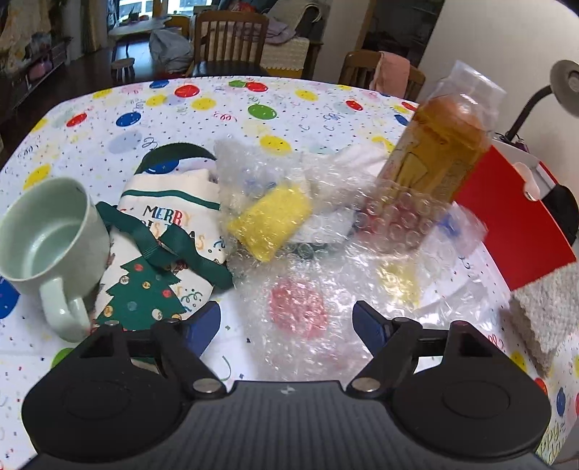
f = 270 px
Prompt: Would it be wrong to deny that the yellow sponge is to the left of the hard plastic drink bottle seen at (x=434, y=162), from the camera's perspective?
Response: yes

Prompt: Would nudging the yellow sponge rightward in the camera's view give it more room from the hard plastic drink bottle seen at (x=434, y=162)?
Response: no

